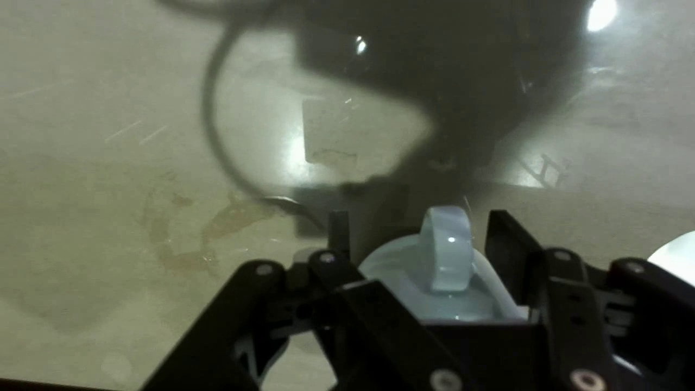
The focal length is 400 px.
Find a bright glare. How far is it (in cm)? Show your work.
Pixel: (599, 17)
Opposite edges: (588, 16), (615, 16)
Size in the image = 615 − 588 = 27 px
True size ≈ 1.0 cm
Depth = focal length × true size ÷ size in the image = 400 × 1.0 ÷ 27 = 14.8 cm
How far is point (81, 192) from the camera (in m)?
0.19
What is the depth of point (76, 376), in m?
0.24
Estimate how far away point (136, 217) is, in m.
0.20
